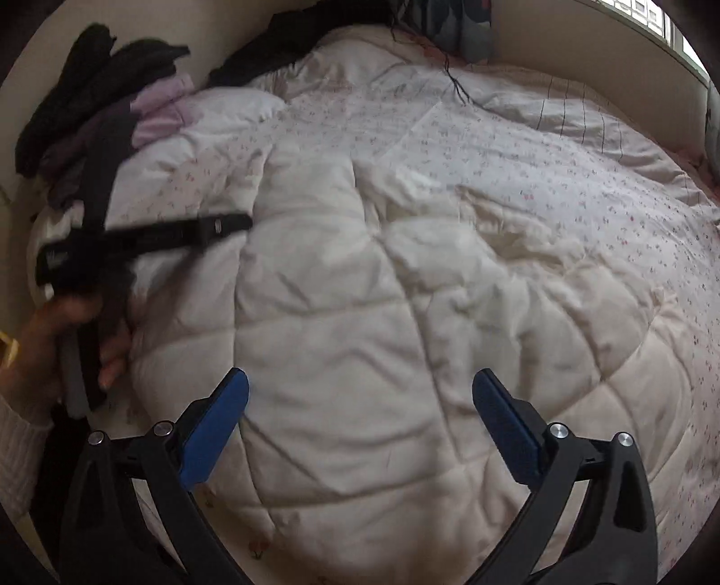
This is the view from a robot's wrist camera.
Query: How far away from the viewer does pixel (313, 519) sit?
[A] 11 cm
[B] 19 cm
Result: [A] 11 cm
Query: Pixel (389, 69): more than 110 cm from the lens or not?
[A] Yes
[B] No
Result: [B] No
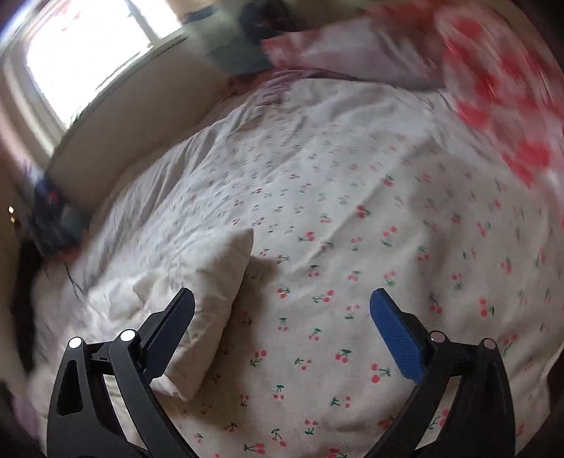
Query: How far away from the viewer does pixel (336, 91) sit?
[A] 32 cm
[B] 16 cm
[C] 8 cm
[D] 67 cm
Result: [A] 32 cm
Query: Pixel (218, 182): more than 70 cm from the lens or not?
[A] Yes
[B] No
Result: [B] No
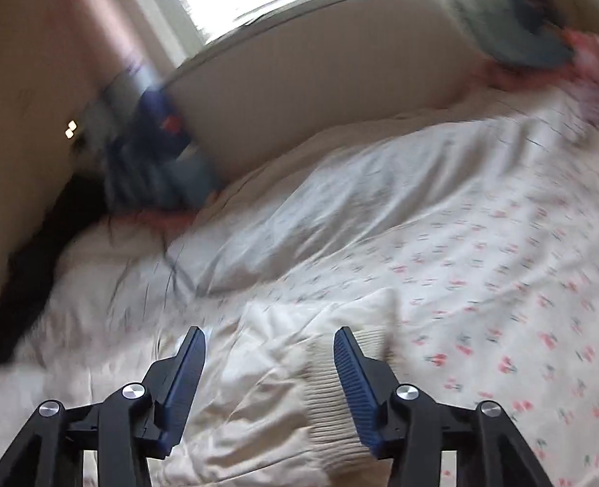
Query: How far away from the viewer does pixel (315, 85) sit?
[A] 31 cm
[B] 68 cm
Result: [B] 68 cm
Query: Pixel (381, 19): more than 26 cm from the lens or not?
[A] No
[B] Yes
Result: [B] Yes
